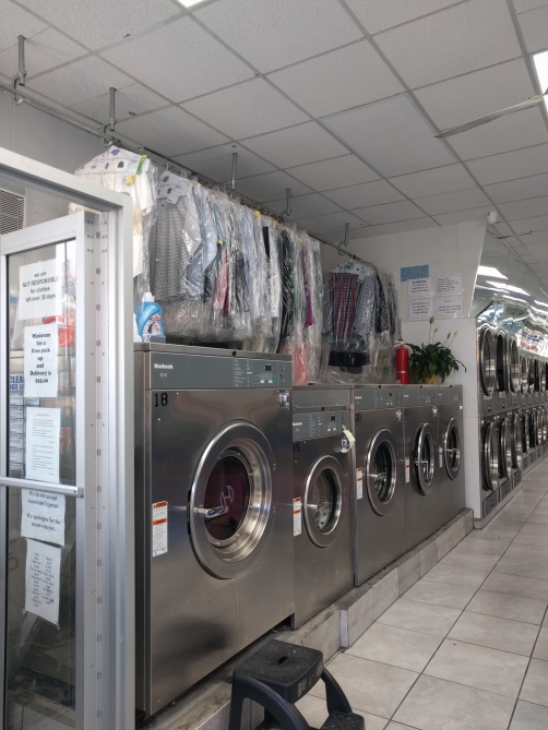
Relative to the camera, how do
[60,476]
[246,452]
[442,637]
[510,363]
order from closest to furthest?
1. [60,476]
2. [246,452]
3. [442,637]
4. [510,363]

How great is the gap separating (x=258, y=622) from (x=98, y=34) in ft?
8.33

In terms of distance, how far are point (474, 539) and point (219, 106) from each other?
388 centimetres

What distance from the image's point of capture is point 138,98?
9.51 ft

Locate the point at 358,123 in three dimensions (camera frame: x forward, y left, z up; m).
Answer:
(3.21, -0.49, 1.39)

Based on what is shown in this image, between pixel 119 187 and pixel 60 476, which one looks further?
pixel 119 187

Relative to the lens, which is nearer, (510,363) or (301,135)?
(301,135)

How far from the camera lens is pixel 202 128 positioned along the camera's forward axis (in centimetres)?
325

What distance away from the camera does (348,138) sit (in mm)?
3392

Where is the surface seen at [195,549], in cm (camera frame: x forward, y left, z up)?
(191, 27, -63)

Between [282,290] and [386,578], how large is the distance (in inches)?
73.5

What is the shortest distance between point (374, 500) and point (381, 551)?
0.33 metres

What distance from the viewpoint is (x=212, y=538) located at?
2130 millimetres

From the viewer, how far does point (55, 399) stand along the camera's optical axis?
5.64ft

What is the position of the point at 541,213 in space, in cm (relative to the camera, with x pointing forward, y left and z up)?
(493, -237, 134)

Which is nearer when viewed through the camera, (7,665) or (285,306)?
(7,665)

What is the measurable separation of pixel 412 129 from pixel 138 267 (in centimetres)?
191

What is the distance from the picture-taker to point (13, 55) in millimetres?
2509

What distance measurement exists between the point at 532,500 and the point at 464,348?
7.91 feet

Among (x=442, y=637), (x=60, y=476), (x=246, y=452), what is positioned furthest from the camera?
(x=442, y=637)

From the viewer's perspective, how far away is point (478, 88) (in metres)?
2.88

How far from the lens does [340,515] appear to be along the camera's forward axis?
2.95 meters

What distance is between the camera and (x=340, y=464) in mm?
2978
